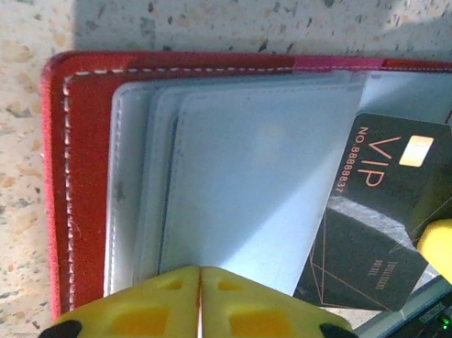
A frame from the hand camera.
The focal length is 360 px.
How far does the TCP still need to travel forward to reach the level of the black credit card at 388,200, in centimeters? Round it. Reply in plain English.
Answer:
The approach depth from the fingertips to the black credit card at 388,200 is about 4 cm.
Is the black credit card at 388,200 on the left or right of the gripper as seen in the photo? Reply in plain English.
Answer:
The side of the gripper that the black credit card at 388,200 is on is the right.
